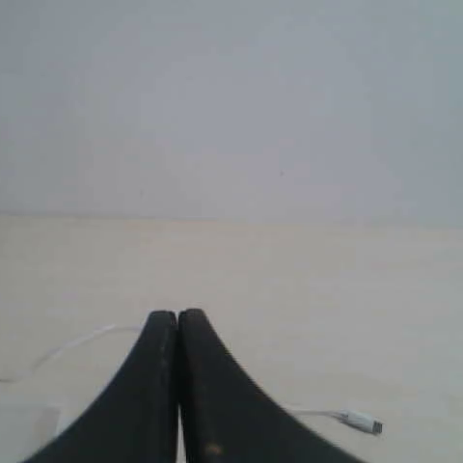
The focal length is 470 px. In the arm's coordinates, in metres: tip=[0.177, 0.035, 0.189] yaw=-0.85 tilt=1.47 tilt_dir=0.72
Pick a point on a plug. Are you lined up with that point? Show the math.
Plug: at (363, 422)
Where the gripper would land if lowered straight down: below the picture
Offset right in the picture ≈ 0.159 m
Offset up in the picture ≈ 0.177 m
Picture right, in the arm's axes = (cos(yaw), sin(yaw)) = (cos(-0.85), sin(-0.85)) = (0.660, -0.751)
Picture up, in the arm's axes = (-sin(yaw), cos(yaw)) = (0.751, 0.660)
Move = offset right × picture right + offset up × picture up = 0.159 × (0.660, -0.751) + 0.177 × (0.751, 0.660) = (0.238, -0.003) m
Target = tip + move = (0.177, 0.035) + (0.238, -0.003) = (0.415, 0.032) m
Length of the move = √(0.238² + (-0.003)²) = 0.238 m
Lined up (within 0.02 m)? 0.238 ≥ 0.02, so no
